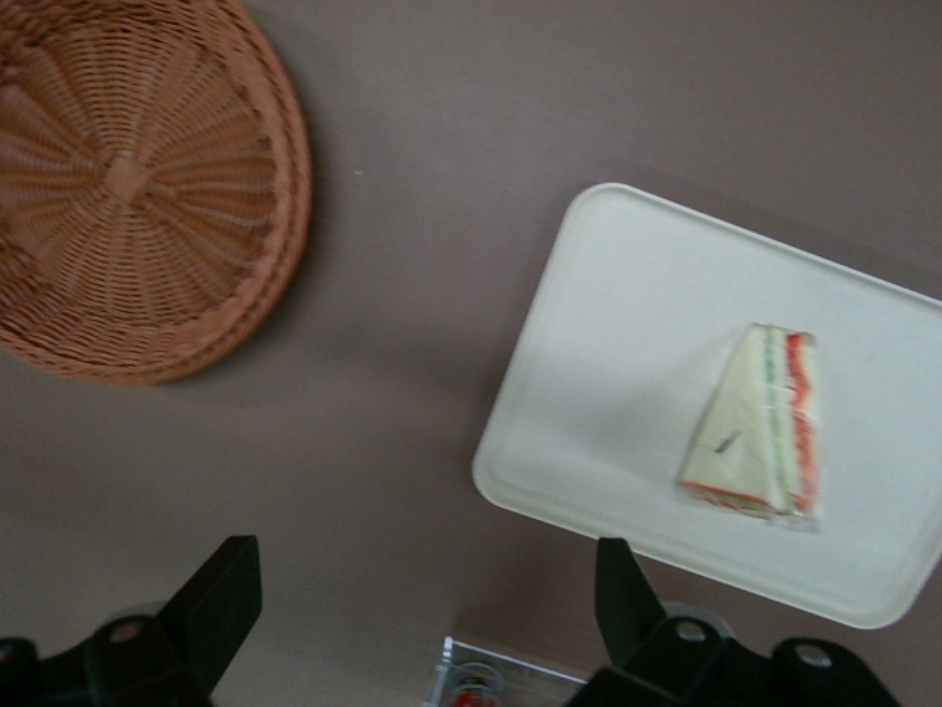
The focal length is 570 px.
Is the basket at [155, 158] left or right of the gripper, and by how much? A rough figure will do. Answer in a sentence.
Measured sideways from the fingers, the position of the basket at [155, 158] is 220 mm left.
For the basket at [155, 158], give the up-or-down offset from the gripper's boresight in the wrist image. A rough figure will do. Answer in a sentence.
In the end effector frame, the vertical misalignment between the approach axis and the basket at [155, 158] is 156 mm up.
Along the tool's pointing axis, how far past the tip is the basket at [155, 158]? A rough figure will do. Answer in a sentence.
The basket at [155, 158] lies ahead of the gripper tips, along the gripper axis, by 282 mm.
